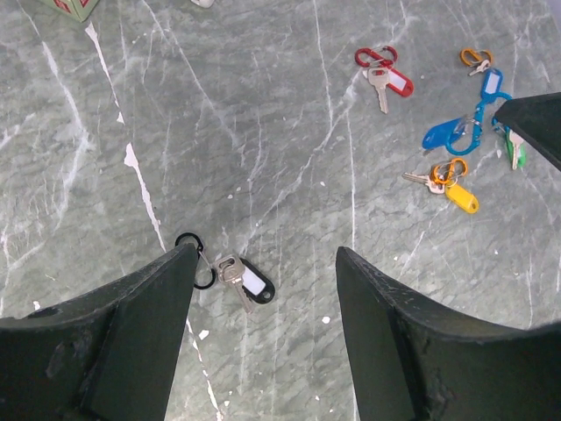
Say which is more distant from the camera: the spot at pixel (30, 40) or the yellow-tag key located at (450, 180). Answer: The yellow-tag key located at (450, 180)
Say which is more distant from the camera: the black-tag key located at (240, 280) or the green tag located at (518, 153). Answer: The green tag
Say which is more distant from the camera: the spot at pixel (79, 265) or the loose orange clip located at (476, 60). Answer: The loose orange clip located at (476, 60)
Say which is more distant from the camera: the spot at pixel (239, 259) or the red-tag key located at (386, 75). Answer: The red-tag key located at (386, 75)
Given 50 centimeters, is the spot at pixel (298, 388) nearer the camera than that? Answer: Yes
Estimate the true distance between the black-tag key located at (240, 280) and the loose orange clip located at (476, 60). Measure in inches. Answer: 15.9 inches
